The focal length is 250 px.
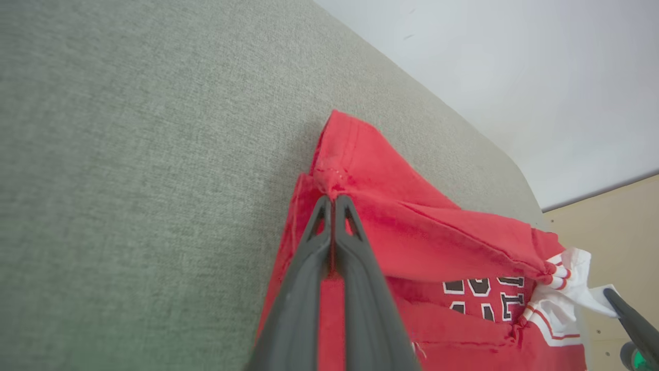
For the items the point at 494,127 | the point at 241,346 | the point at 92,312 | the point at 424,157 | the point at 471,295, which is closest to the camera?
the point at 92,312

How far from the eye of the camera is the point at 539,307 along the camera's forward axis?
0.766 feet

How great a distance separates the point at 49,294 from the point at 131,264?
22mm

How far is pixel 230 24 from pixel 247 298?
16.2cm

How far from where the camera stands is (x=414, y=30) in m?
0.468

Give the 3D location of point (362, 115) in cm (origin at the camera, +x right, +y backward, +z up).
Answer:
(2.9, -20.6, 5.2)

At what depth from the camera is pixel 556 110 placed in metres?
0.647

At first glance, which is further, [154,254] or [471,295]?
[471,295]

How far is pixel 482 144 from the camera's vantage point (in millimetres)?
443

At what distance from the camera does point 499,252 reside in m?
0.187

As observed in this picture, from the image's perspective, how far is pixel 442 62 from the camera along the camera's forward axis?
1.725 ft

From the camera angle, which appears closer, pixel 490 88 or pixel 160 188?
pixel 160 188

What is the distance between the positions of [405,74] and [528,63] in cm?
40.2

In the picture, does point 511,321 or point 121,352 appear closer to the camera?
point 121,352

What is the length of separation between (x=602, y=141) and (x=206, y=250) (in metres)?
1.153

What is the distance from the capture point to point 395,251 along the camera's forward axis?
0.154 metres

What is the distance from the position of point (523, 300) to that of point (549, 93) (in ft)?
1.970

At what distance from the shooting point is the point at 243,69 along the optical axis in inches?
5.87

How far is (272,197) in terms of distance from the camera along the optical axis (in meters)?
0.127

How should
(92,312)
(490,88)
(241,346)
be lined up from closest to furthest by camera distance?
1. (92,312)
2. (241,346)
3. (490,88)

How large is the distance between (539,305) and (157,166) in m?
0.333

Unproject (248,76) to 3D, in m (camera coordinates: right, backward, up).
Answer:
(-0.046, -0.149, 0.061)

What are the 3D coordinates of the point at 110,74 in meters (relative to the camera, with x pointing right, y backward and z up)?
(-0.091, -0.103, 0.044)
